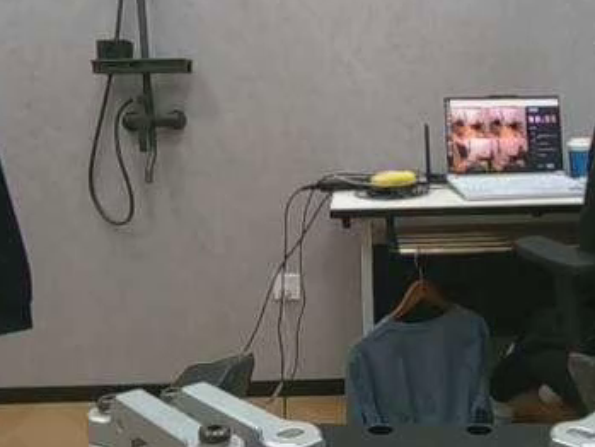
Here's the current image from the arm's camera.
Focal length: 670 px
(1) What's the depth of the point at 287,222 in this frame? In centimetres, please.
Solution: 218.3 centimetres.
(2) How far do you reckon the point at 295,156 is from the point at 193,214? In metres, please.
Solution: 0.381 metres.
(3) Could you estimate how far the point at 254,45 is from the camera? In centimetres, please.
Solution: 208.4 centimetres.
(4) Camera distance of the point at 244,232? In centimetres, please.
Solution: 220.3 centimetres.
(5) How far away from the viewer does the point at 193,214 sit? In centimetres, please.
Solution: 220.8 centimetres.
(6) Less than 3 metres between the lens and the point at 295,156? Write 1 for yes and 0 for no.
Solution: 1
